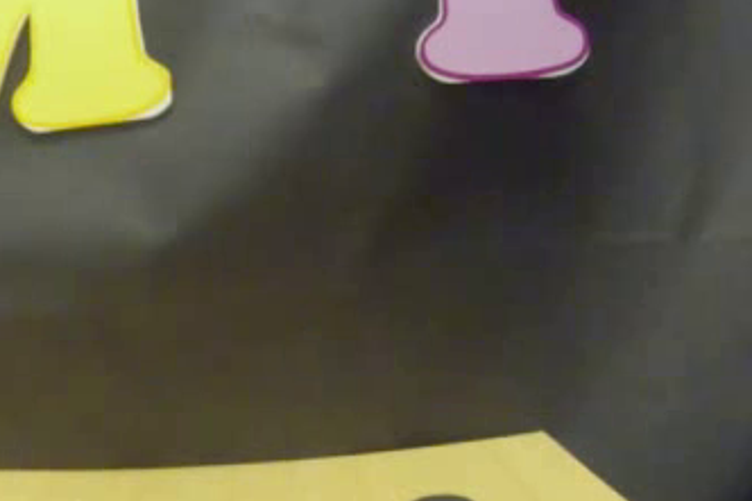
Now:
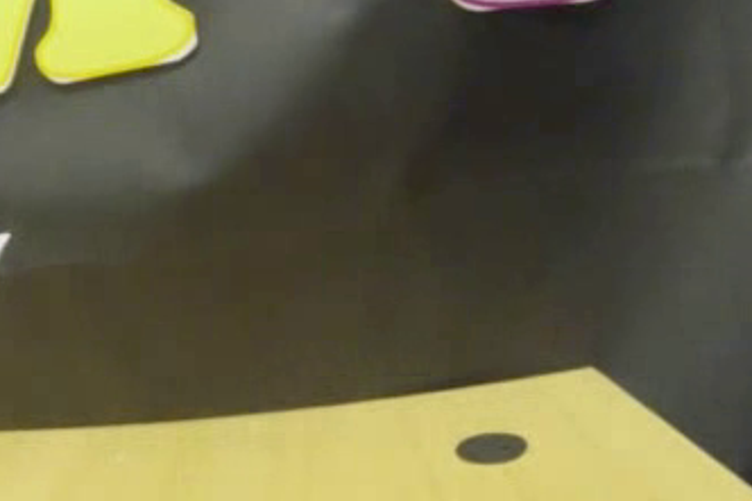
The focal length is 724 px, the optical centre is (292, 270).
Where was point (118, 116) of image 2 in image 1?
[90, 170]
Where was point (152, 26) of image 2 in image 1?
[129, 80]
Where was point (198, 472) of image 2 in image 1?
out of view
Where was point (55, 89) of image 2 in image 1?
[29, 138]
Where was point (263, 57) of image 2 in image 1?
[236, 119]
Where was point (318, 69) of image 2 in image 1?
[289, 133]
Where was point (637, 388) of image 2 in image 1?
[585, 454]
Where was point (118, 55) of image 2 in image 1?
[94, 108]
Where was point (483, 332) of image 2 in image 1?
[436, 395]
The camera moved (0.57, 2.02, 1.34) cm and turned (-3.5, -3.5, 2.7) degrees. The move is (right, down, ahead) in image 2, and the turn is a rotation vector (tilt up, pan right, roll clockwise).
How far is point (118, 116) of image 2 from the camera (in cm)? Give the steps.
Same point in image 1: (90, 170)
Lens distortion: too large to triangulate
Depth ~ 60.8 cm
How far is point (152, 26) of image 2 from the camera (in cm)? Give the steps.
Same point in image 1: (129, 80)
Lens distortion: too large to triangulate
Depth ~ 59.0 cm
